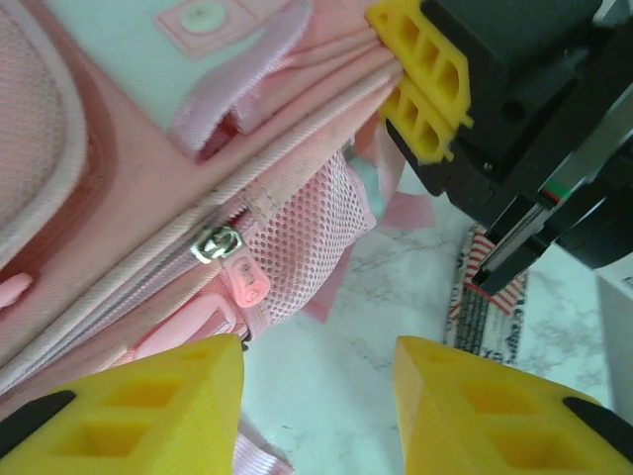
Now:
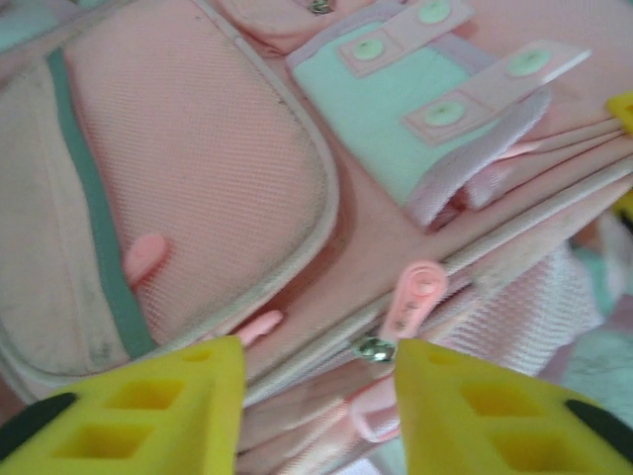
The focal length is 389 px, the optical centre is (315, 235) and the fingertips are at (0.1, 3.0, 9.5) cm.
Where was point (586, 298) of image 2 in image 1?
[360, 205]
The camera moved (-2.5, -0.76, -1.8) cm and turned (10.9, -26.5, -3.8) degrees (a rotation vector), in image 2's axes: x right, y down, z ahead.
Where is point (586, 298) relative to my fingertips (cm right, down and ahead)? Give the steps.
Same point in image 1: (360, 205)
Lens distortion: too large to triangulate
Depth ≈ 16.3 cm
Right of the camera ≈ 11.5 cm
Down from the camera ≈ 2.7 cm
Offset = (right, down, depth) − fingertips = (11.5, 2.7, 16.3) − (0.1, 3.0, 9.5) = (11.4, -0.3, 6.8) cm
Between the fingers? no
